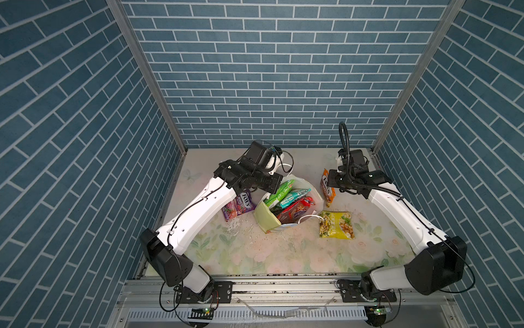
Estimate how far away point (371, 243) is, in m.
0.880
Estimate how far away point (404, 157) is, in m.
1.000
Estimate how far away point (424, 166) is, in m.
0.878
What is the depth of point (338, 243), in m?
0.875
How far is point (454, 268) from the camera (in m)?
0.429
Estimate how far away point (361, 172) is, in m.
0.623
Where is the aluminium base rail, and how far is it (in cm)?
(309, 301), 74.6 cm
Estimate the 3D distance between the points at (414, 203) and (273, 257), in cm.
70.2
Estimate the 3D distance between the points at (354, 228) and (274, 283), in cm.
43.0
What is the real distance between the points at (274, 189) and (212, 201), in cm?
22.6
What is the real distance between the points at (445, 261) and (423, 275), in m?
0.053
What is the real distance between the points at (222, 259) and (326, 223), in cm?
47.4
